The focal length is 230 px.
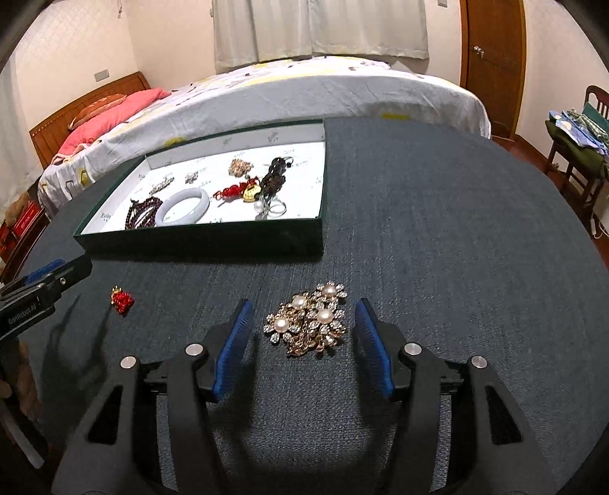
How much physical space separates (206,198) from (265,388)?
196mm

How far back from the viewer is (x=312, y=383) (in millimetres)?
115

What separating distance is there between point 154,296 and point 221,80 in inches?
47.36

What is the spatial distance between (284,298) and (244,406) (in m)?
0.076

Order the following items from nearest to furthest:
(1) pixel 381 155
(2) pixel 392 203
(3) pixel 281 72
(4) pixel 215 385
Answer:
(4) pixel 215 385, (2) pixel 392 203, (1) pixel 381 155, (3) pixel 281 72

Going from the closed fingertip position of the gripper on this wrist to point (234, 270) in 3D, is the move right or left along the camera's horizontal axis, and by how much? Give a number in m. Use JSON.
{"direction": "left", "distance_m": 0.055}

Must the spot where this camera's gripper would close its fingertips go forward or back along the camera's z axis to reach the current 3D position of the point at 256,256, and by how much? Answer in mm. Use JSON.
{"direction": "forward", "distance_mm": 54}

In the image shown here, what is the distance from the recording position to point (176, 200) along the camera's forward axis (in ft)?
0.820

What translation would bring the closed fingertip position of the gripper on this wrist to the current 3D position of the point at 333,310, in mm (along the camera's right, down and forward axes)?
(16, 3, 10)

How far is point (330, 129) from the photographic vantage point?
1.236ft

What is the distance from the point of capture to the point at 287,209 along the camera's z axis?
21.4 cm

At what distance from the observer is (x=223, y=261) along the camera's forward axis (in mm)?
183

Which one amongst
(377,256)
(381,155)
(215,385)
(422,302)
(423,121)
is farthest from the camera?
(423,121)

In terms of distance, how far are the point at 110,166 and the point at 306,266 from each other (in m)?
0.853

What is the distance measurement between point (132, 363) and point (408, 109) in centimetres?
59.6

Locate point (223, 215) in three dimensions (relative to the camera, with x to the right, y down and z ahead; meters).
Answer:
(-0.080, -0.030, 0.222)

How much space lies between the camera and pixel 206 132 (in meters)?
0.514

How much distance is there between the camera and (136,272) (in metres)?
0.187

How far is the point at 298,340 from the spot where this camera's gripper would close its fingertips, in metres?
0.019

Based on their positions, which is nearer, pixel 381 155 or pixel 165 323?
pixel 165 323

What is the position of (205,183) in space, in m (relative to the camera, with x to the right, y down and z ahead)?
(-0.127, -0.080, 0.275)

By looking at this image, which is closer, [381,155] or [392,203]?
[392,203]

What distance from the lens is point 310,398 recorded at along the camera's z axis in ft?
0.357

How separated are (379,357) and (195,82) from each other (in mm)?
2310

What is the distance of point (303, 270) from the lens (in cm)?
16.9

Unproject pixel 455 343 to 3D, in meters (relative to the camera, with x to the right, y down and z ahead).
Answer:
(0.094, 0.061, 0.115)

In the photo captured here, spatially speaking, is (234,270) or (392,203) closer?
(234,270)
